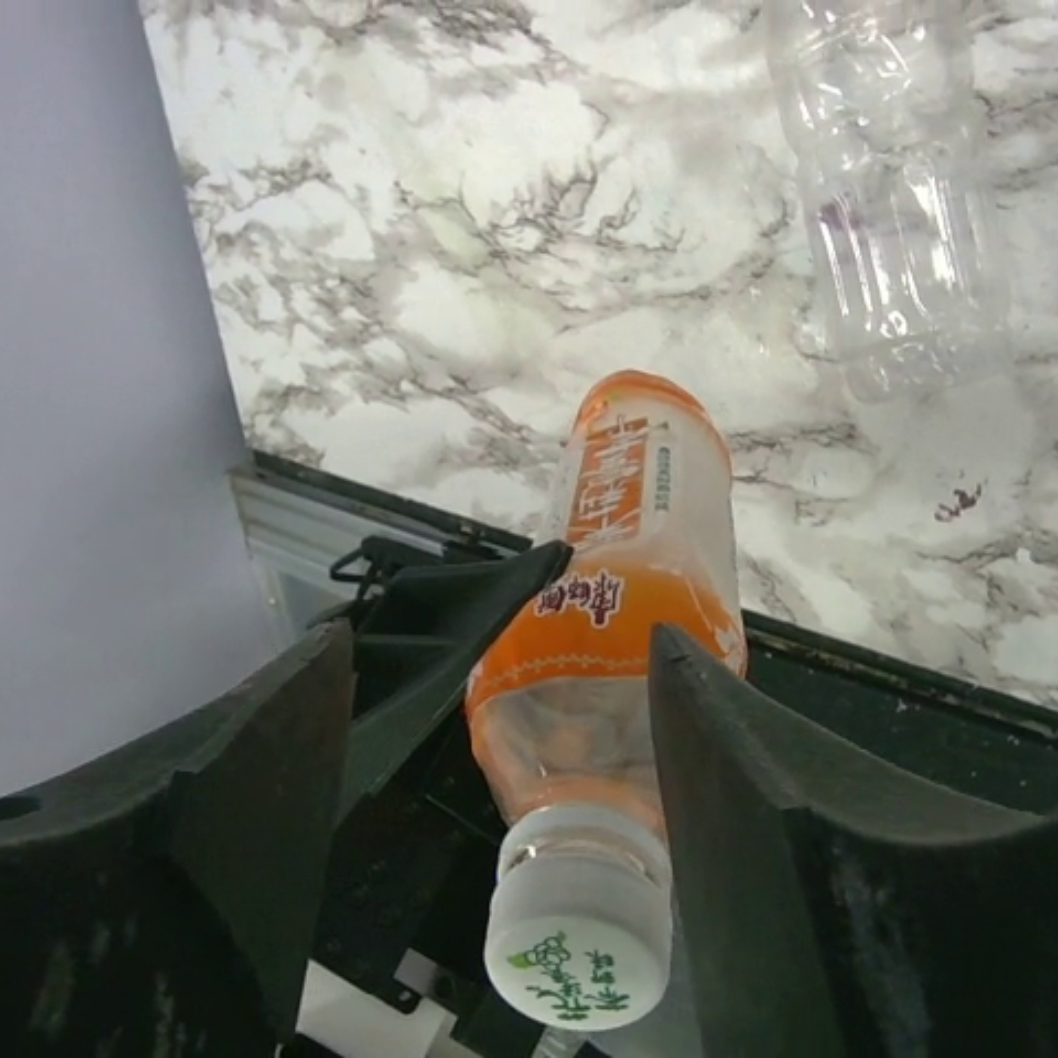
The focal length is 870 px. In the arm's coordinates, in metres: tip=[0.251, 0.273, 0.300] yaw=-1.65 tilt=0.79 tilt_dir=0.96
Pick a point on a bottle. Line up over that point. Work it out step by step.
Bottle: pixel (556, 695)
Spot straight below the gripper: (995, 311)
Gap right in the picture: about -0.001 m
Gap up in the picture: about -0.023 m
Picture right, in the arm's axes = (cos(yaw), sin(yaw)) = (cos(-1.65), sin(-1.65)) = (-0.079, -0.997)
Picture up, in the arm's axes = (-sin(yaw), cos(yaw)) = (0.997, -0.079)
Move = gap right * picture right + gap up * picture up = -0.001 * (-0.079, -0.997) + (-0.023) * (0.997, -0.079) = (-0.023, 0.003) m
New position = tip + move = (0.251, 0.273) + (-0.023, 0.003) = (0.228, 0.276) m
Distance to move = sqrt((-0.023)^2 + 0.003^2) = 0.023 m
Already lined up (within 0.02 m)? 0.023 >= 0.02, so no
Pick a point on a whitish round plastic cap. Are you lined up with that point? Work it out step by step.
Whitish round plastic cap: pixel (580, 909)
Spot straight below the gripper: (995, 311)
Gap right in the picture: about 0.032 m, ignoring height (the point only appears left of the landing spot because of the viewpoint)
Gap up in the picture: about -0.026 m
Picture right, in the arm's axes = (cos(yaw), sin(yaw)) = (cos(-1.65), sin(-1.65)) = (-0.079, -0.997)
Picture up, in the arm's axes = (-sin(yaw), cos(yaw)) = (0.997, -0.079)
Move = gap right * picture right + gap up * picture up = 0.032 * (-0.079, -0.997) + (-0.026) * (0.997, -0.079) = (-0.028, -0.030) m
New position = tip + move = (0.251, 0.273) + (-0.028, -0.030) = (0.223, 0.243) m
Distance to move = sqrt((-0.028)^2 + (-0.030)^2) = 0.041 m
Lined up (within 0.02 m)? 0.041 >= 0.02, so no
